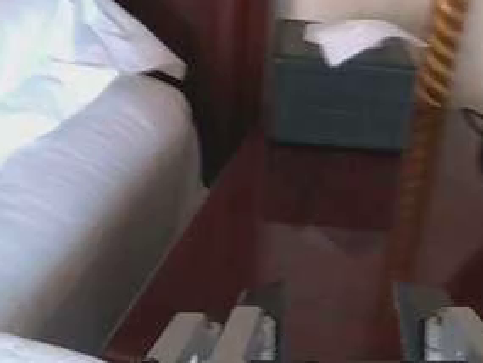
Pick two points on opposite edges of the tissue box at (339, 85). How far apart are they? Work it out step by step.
True span: about 12.5 cm
Edges: (273, 80), (413, 91)
Span in pixels = sqrt((413 - 273)^2 + (91 - 80)^2) = 140 px
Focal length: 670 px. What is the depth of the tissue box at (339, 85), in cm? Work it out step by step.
Depth = focal length * true span / span in pixels = 670 * 12.5 / 140 = 59.8 cm
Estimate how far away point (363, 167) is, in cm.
58.5
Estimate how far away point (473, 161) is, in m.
0.620
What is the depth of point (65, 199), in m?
0.519
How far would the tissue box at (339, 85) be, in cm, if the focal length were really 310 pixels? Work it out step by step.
Depth = focal length * true span / span in pixels = 310 * 12.5 / 140 = 27.7 cm
